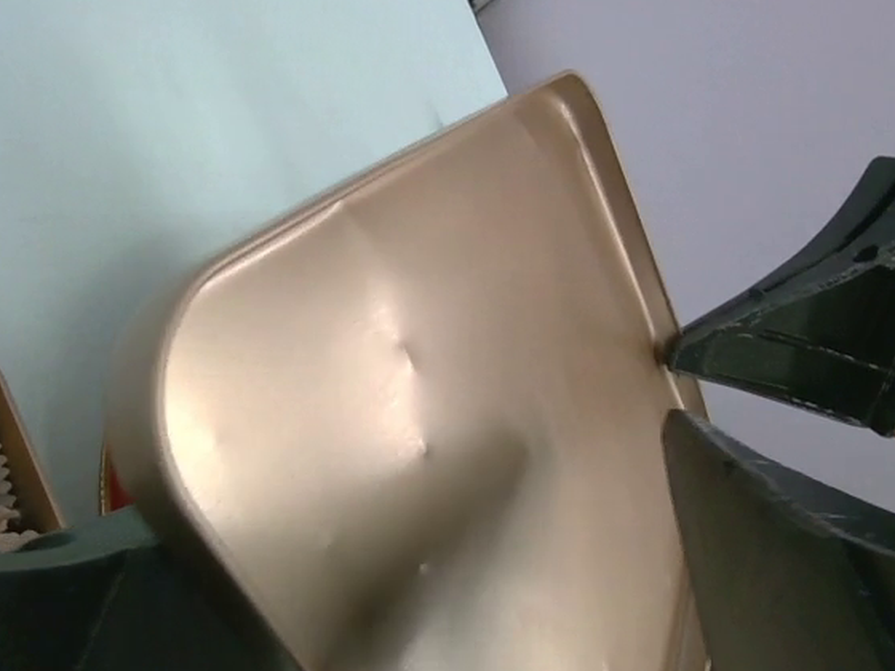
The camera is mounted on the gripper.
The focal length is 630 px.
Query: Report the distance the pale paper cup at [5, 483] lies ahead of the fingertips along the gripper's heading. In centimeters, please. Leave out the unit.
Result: 3.0
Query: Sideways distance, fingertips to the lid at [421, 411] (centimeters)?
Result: 1.5 left
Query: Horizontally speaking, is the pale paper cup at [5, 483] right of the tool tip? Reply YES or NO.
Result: NO
